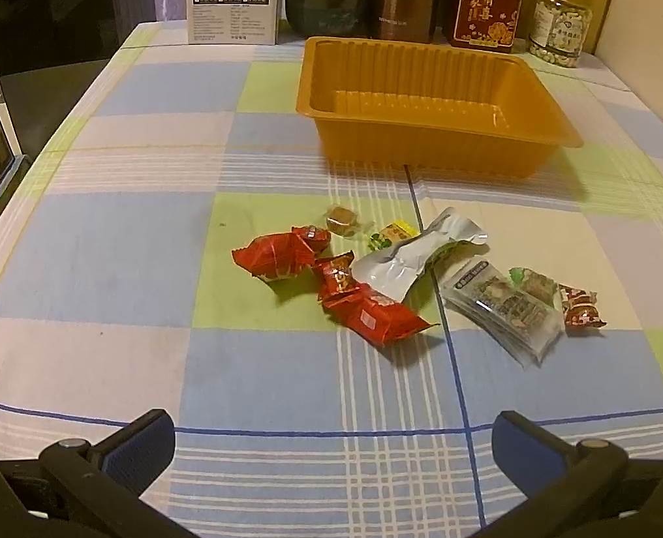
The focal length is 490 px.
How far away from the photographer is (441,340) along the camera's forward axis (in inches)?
12.86

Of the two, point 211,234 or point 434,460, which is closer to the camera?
point 434,460

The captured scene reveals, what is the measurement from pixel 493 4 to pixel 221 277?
62.3 cm

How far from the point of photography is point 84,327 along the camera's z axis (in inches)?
12.17

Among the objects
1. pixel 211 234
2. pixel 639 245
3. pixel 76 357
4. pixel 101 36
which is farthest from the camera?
pixel 101 36

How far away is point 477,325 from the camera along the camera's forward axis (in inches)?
13.21

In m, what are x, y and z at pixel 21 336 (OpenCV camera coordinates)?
(-0.223, 0.046, 0.297)

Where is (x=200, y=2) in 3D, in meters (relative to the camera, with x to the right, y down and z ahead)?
(-0.188, -0.385, 0.610)

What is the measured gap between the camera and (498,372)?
30.9 centimetres

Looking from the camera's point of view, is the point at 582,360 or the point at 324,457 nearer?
the point at 324,457

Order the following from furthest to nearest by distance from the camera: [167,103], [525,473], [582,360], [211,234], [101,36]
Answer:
1. [101,36]
2. [167,103]
3. [211,234]
4. [582,360]
5. [525,473]

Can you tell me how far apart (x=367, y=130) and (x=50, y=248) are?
0.957 feet

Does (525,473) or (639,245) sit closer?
(525,473)

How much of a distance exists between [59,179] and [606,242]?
20.97 inches

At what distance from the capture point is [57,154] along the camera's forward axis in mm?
453

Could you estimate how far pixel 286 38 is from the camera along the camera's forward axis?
687mm

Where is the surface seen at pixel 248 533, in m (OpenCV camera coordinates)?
(-0.045, 0.140, 0.229)

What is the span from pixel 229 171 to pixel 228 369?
0.702 ft

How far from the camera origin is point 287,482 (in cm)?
25.1

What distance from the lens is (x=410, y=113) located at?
54.5cm

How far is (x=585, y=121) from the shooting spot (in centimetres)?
58.6

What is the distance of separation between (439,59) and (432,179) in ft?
0.640

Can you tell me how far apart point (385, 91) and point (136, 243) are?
359mm
